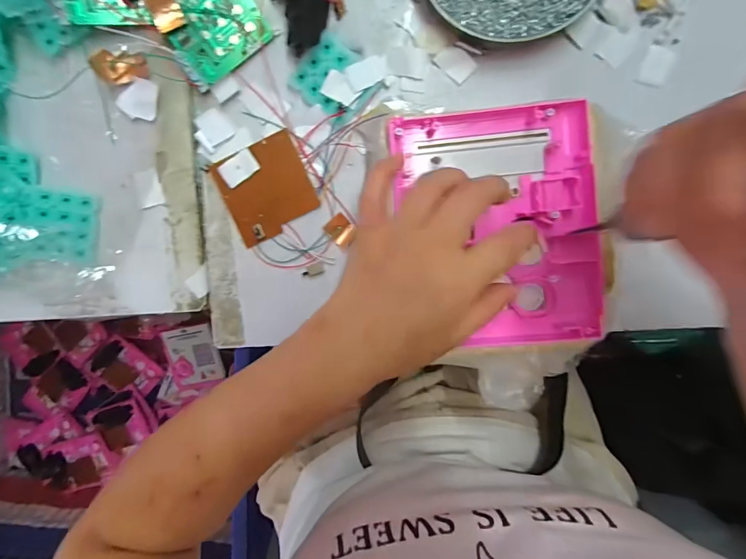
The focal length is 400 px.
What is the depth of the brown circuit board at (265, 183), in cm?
32.1
